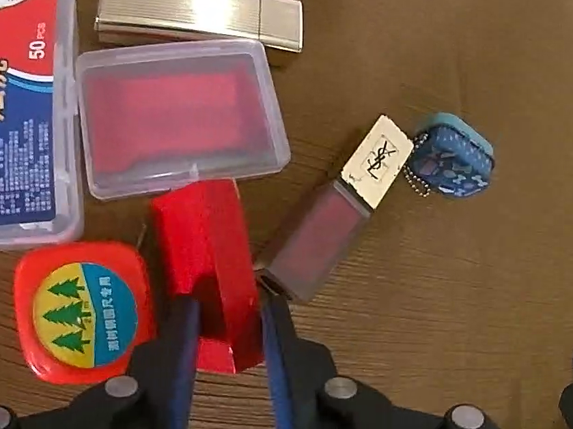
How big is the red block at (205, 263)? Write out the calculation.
Real size ≈ 5.9 cm
Edge pixels: (190, 185), (226, 373)
Size in pixels = √((226 − 190)² + (373 − 185)²) = 191 px
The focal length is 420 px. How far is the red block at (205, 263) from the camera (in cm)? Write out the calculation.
Depth = focal length × real size / size in pixels = 420 × 5.9 / 191 = 13.0 cm
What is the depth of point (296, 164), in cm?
18.1
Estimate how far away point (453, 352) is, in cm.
18.5
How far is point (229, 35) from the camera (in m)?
0.16
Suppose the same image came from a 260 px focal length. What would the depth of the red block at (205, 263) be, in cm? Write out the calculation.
Depth = focal length × real size / size in pixels = 260 × 5.9 / 191 = 8.0 cm
